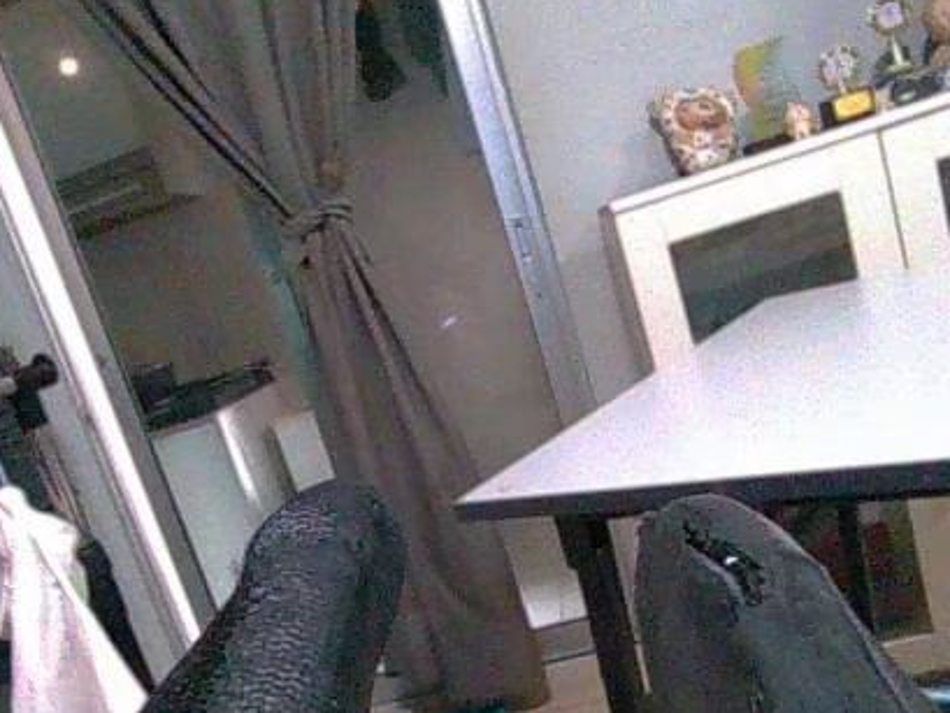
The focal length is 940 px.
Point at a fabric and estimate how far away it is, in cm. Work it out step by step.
Position in the image: (75, 695)
Edges: (12, 681), (125, 666)
Apparent span = √((125 − 12)² + (681 − 666)²) = 114 px
True span ≈ 7.8 cm
Distance = focal length × true span / apparent span = 940 × 7.8 / 114 = 64.3 cm
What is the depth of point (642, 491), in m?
0.618
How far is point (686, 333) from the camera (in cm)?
126.9
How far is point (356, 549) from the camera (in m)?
0.078
